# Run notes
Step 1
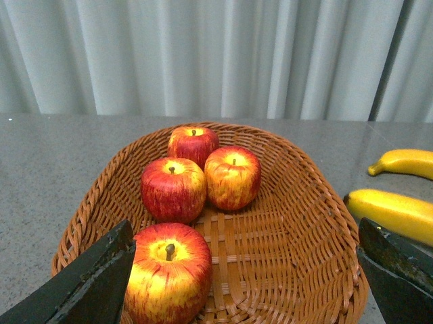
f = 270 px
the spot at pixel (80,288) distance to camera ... 6.7 cm
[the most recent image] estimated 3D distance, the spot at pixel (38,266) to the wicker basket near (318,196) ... 28.7 cm
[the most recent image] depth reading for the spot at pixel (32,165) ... 43.4 cm
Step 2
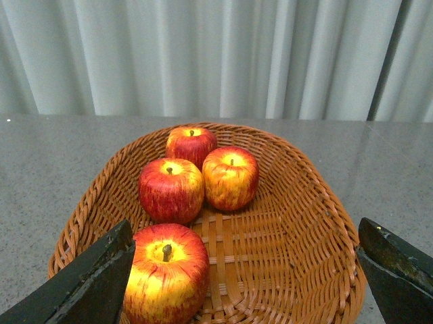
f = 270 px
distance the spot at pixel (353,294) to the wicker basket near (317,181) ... 12.8 cm
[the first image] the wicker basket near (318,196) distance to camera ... 27.1 cm
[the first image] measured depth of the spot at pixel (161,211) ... 26.8 cm
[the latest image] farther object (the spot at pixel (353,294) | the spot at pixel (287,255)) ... the spot at pixel (287,255)
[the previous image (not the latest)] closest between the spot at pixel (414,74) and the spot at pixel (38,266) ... the spot at pixel (38,266)
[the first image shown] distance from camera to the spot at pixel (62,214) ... 33.2 cm
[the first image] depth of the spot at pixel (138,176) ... 34.3 cm
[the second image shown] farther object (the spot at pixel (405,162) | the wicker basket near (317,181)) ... the spot at pixel (405,162)
